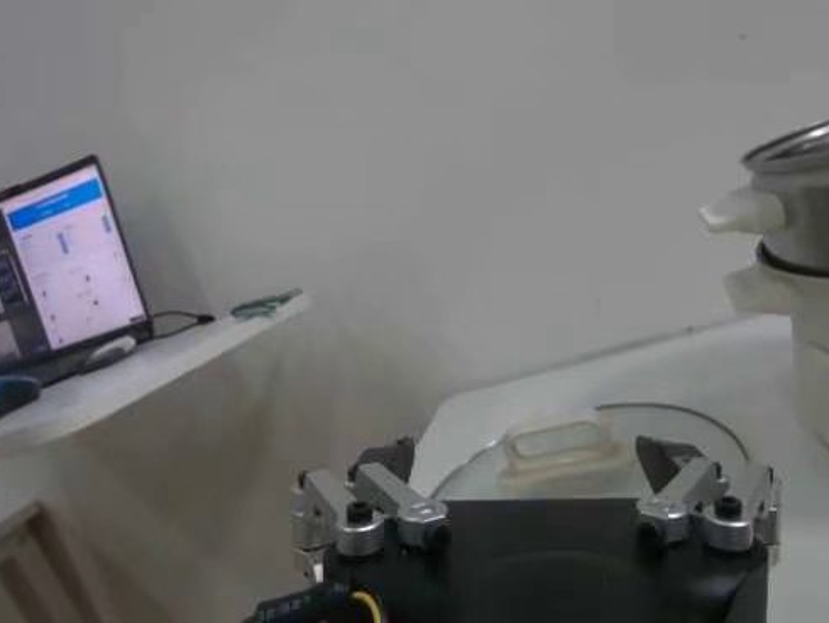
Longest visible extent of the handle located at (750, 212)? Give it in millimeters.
The object referred to as the handle located at (750, 212) is roughly 57 millimeters long.
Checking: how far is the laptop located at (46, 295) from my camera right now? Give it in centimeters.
From the viewpoint of this photo, the laptop located at (46, 295) is 76.7 centimeters away.
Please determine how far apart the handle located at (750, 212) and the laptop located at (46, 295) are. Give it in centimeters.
The handle located at (750, 212) and the laptop located at (46, 295) sit about 89.3 centimeters from each other.
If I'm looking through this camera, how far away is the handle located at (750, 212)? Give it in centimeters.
Along the camera's viewing axis, the handle located at (750, 212) is 36.0 centimeters out.
